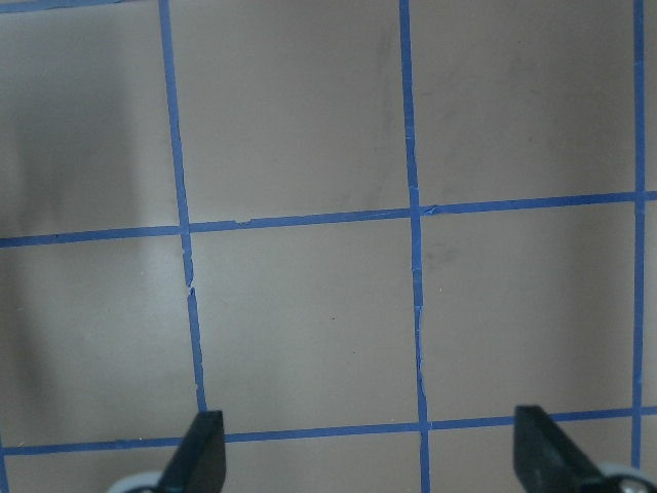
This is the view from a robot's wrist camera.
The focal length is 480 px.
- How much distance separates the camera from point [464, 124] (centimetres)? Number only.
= 49.0
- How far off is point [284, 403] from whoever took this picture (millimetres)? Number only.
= 526
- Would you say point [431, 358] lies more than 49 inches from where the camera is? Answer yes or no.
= No
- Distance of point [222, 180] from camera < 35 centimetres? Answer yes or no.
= No
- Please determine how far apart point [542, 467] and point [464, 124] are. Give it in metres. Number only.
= 0.417
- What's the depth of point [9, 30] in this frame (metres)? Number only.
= 0.480
